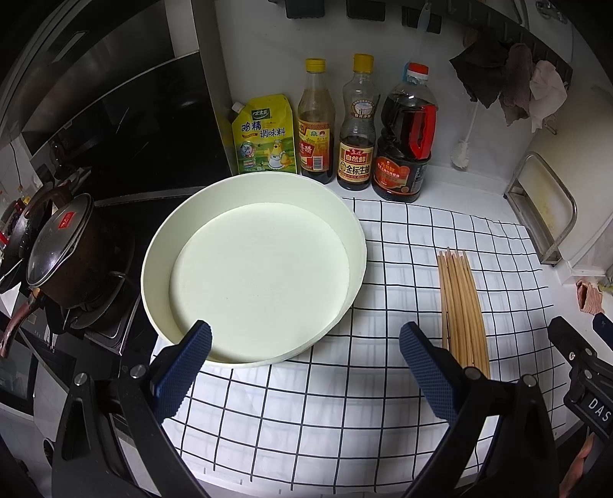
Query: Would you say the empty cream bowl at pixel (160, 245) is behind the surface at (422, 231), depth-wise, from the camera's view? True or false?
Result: false
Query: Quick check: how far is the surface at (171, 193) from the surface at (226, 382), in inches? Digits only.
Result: 17.1
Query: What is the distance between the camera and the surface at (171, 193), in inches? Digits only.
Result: 18.6
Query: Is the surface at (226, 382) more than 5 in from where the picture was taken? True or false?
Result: true
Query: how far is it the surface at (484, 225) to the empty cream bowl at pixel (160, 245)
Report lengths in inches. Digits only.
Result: 22.2
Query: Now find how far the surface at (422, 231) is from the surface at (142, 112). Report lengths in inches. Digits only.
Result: 22.5
